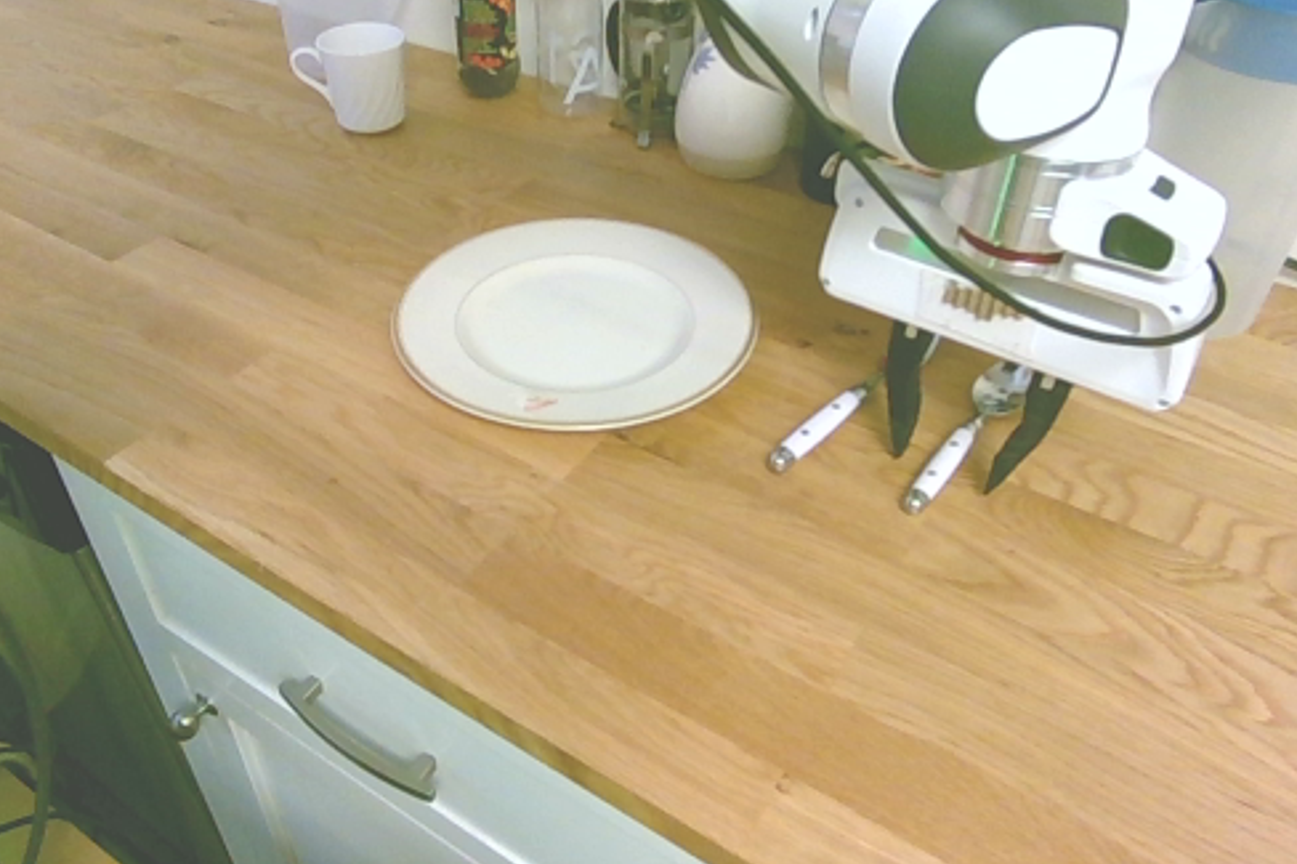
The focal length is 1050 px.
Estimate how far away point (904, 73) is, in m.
0.398
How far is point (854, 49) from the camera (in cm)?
41.7
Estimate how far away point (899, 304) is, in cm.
58.4
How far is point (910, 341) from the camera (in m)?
0.599
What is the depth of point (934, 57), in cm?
39.2
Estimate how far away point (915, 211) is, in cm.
55.1
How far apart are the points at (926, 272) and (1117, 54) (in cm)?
16.7
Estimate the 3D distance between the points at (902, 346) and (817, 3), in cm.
23.5
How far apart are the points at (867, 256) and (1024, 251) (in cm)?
9.0
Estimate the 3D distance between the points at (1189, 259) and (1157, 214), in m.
0.025
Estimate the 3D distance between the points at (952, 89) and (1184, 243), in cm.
15.2
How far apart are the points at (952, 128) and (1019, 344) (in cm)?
18.4
